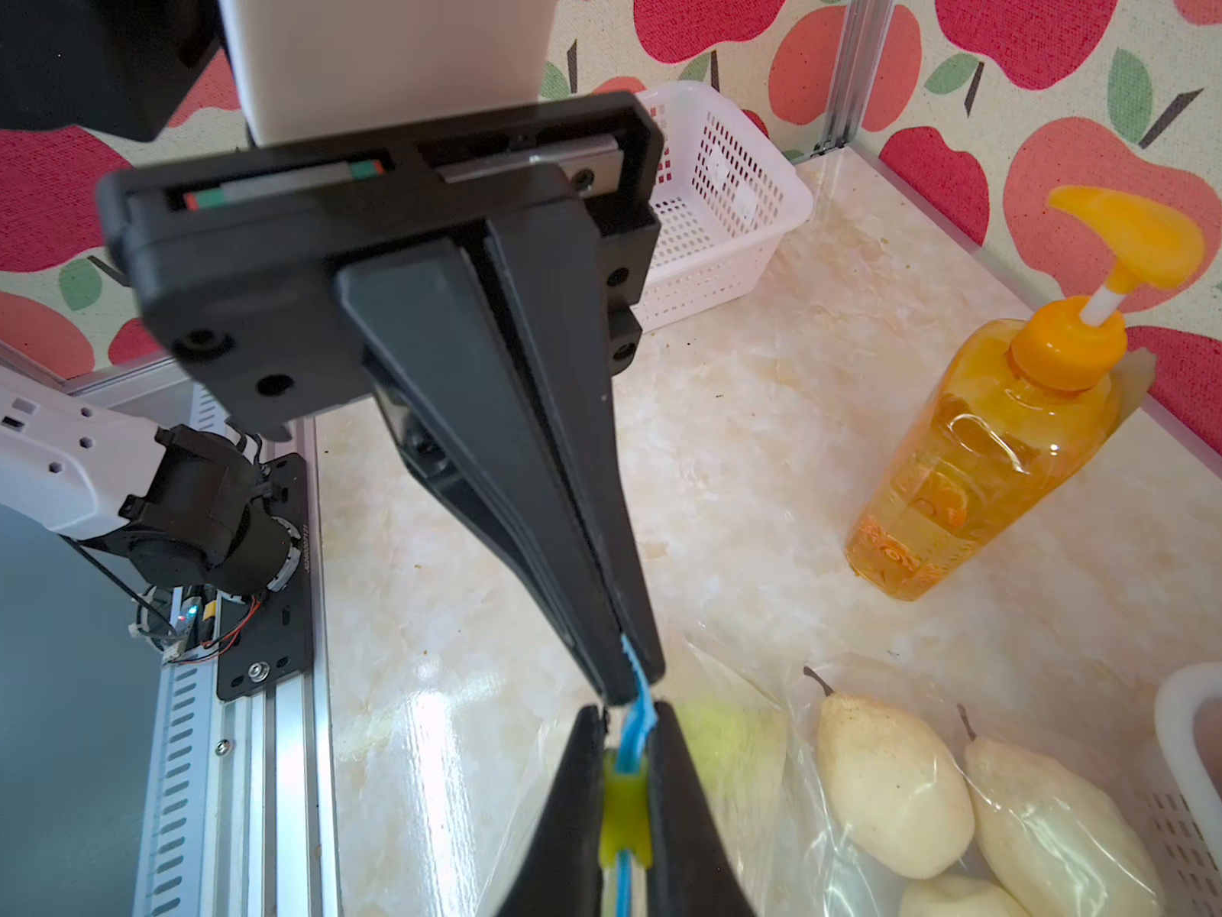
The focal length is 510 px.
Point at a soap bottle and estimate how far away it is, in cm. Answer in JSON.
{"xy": [1019, 415], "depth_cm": 23.9}
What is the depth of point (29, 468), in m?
0.27
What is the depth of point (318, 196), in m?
0.07
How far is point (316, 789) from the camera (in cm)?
36.2
